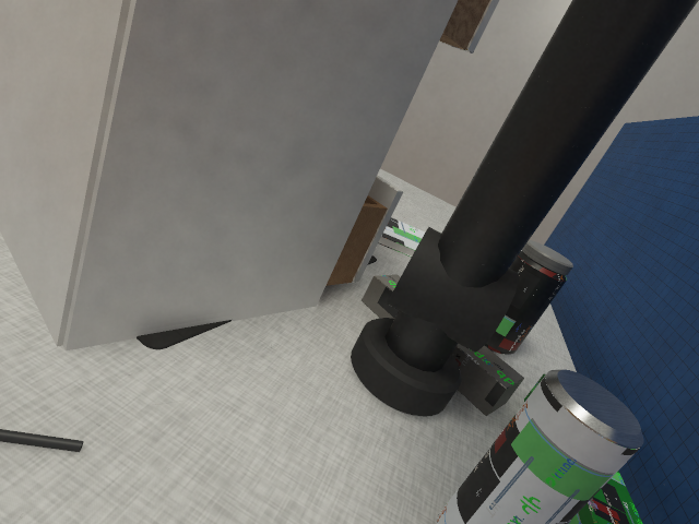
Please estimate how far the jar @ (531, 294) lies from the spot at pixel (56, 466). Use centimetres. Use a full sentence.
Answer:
The 3D distance between the jar @ (531, 294) and the spot at pixel (56, 466) comes to 47.4 centimetres.
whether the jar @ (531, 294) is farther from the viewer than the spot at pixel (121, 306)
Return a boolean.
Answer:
true
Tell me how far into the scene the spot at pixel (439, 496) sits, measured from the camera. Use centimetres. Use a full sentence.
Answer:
The spot at pixel (439, 496) has a depth from the camera of 30.5 centimetres.
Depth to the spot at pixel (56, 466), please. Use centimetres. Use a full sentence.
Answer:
The camera's distance to the spot at pixel (56, 466) comes out to 21.8 centimetres.
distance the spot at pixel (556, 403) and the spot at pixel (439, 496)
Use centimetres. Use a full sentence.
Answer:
The actual distance between the spot at pixel (556, 403) and the spot at pixel (439, 496) is close to 13.4 centimetres.
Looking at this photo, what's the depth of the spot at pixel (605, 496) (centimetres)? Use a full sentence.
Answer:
By my estimate, the spot at pixel (605, 496) is 31.7 centimetres from the camera.
